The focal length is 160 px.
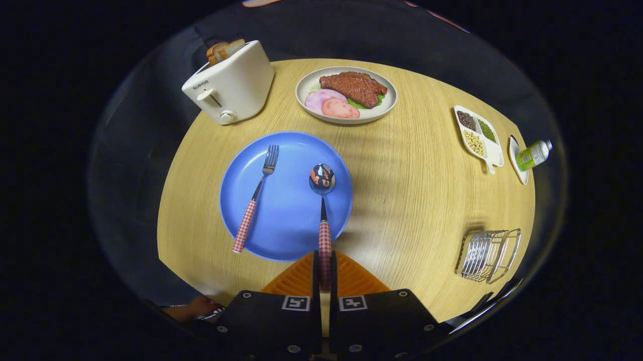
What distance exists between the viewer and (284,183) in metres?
0.254

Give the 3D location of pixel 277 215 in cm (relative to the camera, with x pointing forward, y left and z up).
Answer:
(24.2, 7.4, -5.0)

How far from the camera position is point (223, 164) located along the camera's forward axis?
0.288 meters

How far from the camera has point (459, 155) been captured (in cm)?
23.8

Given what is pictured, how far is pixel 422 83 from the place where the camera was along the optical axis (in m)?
0.302

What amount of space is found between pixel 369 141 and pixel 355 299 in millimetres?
262

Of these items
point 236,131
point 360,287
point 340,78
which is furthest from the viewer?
point 236,131

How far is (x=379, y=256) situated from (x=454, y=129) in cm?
33.2

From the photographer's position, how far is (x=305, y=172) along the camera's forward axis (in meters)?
0.254

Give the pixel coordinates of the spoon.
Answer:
[322, 200]

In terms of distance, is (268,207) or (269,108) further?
(269,108)

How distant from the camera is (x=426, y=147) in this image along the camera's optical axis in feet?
0.824

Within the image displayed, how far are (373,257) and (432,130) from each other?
291mm

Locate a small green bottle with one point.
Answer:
(534, 155)

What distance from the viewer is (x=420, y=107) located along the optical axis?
0.906 ft

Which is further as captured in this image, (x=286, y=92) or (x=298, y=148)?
(x=286, y=92)

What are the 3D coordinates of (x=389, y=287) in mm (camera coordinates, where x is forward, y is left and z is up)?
(204, -103, -185)

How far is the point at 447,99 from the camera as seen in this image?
27.9 cm

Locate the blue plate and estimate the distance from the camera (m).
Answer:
(291, 225), 0.235 m
